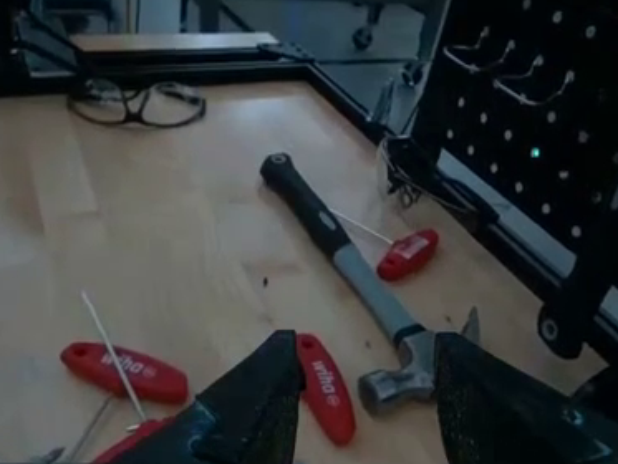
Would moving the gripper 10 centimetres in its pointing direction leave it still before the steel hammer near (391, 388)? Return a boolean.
true

